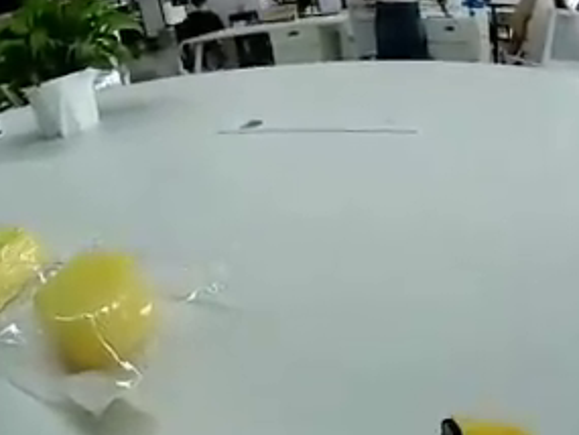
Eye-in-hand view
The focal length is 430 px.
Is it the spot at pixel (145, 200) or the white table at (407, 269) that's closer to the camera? white table at (407, 269)
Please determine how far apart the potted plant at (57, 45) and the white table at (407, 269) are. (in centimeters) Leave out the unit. 78.0
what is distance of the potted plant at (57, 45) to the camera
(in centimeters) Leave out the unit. 71.8
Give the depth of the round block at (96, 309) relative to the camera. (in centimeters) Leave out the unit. 21.8
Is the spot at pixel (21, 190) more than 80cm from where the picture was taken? No
